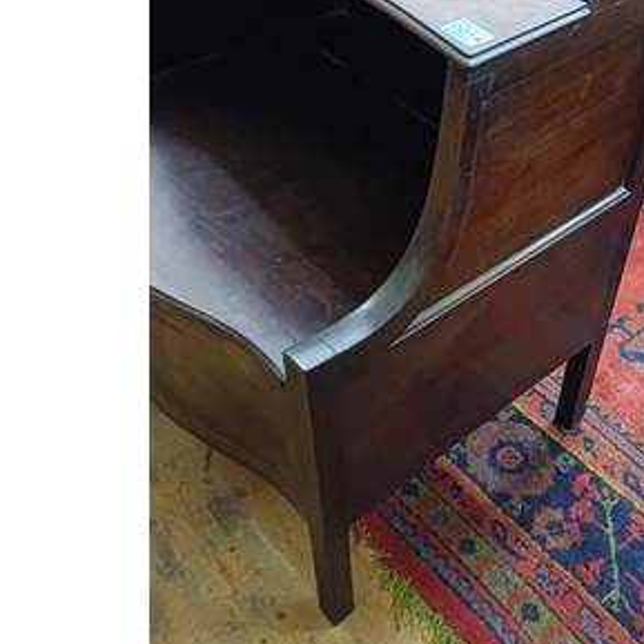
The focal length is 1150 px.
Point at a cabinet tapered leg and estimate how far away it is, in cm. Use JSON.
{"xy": [333, 567], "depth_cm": 124.7}
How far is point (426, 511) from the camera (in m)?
1.461
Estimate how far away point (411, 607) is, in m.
1.369
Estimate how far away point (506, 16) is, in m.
0.938
